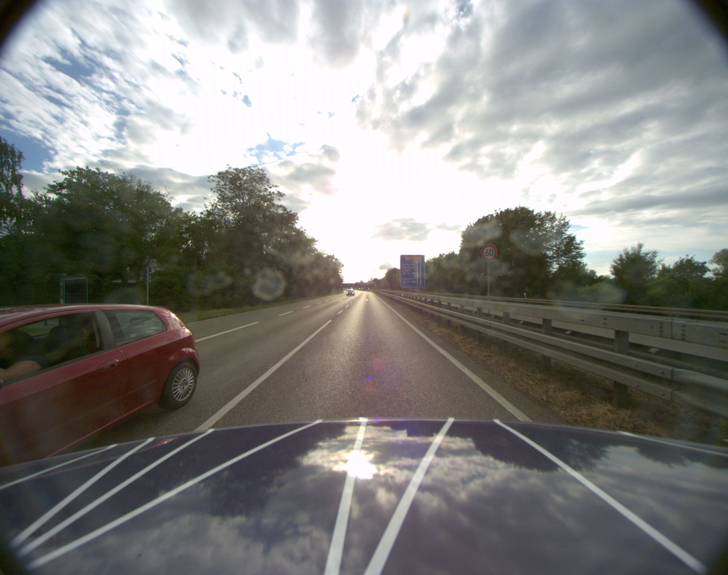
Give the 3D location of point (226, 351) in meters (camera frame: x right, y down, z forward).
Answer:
(-3.96, 1.72, 7.27)

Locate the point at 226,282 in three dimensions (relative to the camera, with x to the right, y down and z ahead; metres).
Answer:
(-13.14, -0.78, 24.22)

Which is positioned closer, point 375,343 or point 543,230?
point 375,343

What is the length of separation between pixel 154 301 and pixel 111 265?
15.1m

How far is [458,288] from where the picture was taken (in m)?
50.1

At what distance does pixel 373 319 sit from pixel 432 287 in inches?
2321

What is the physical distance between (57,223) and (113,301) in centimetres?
839

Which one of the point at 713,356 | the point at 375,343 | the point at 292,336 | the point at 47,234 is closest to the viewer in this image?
the point at 713,356

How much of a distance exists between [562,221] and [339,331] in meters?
30.9

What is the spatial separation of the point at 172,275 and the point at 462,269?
3865cm

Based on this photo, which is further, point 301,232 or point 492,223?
point 301,232

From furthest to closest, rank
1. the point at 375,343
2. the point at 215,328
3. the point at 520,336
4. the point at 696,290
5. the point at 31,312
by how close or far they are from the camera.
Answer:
the point at 696,290 > the point at 31,312 > the point at 215,328 > the point at 375,343 > the point at 520,336

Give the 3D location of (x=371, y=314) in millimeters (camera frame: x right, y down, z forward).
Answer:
(406, 1501, 16261)

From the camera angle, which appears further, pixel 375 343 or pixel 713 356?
pixel 375 343

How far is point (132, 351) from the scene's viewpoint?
297 cm

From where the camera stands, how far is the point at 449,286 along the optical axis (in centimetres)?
5546

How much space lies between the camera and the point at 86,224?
958 inches

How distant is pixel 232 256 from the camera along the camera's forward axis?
103 feet

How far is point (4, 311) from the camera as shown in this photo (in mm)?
19723

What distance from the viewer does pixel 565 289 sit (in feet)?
101

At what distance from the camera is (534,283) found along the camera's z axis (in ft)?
96.3

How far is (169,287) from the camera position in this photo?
1808 centimetres

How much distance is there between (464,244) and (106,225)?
42446mm
